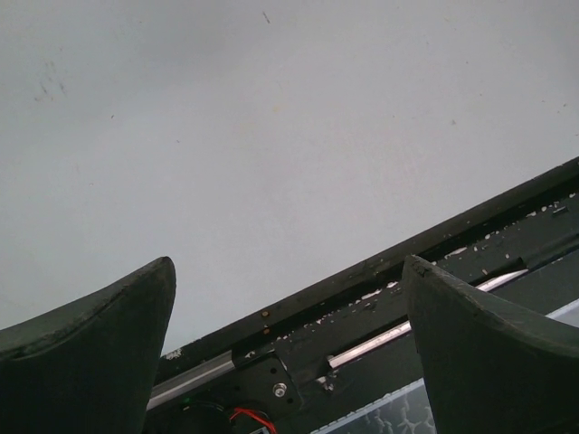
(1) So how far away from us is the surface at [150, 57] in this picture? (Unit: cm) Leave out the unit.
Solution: 31.9
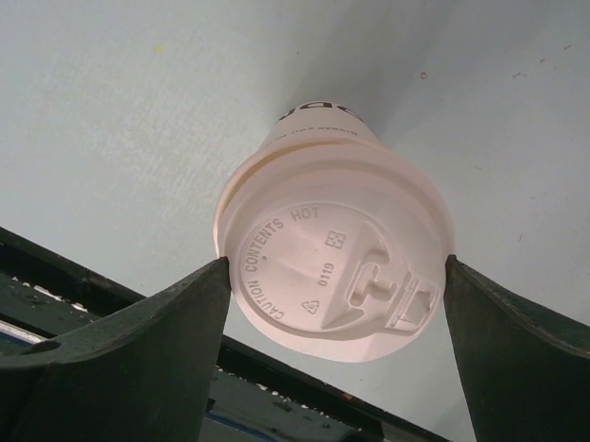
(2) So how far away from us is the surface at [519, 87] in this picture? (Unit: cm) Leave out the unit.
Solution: 23.4
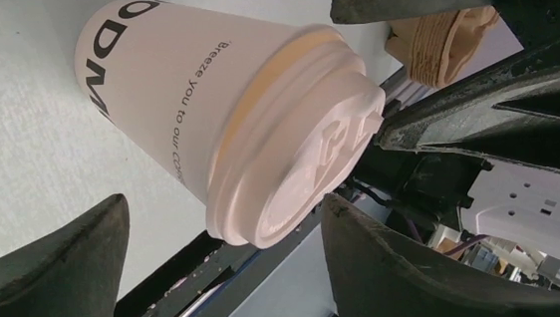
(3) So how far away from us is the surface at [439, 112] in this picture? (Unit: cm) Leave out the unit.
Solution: 14.1
